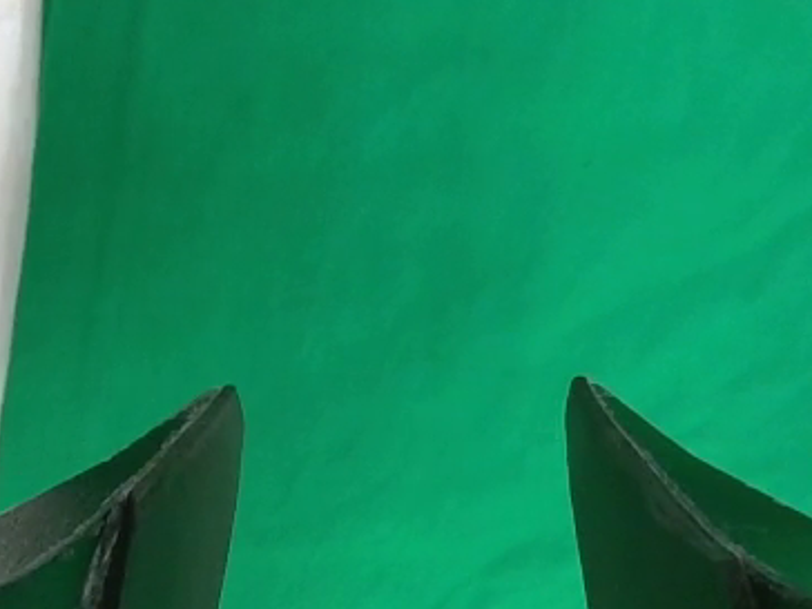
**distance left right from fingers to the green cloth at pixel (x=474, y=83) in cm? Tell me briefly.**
Roughly 1.7 cm to the right.

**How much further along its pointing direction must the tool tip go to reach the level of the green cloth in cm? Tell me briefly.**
8.6 cm ahead.

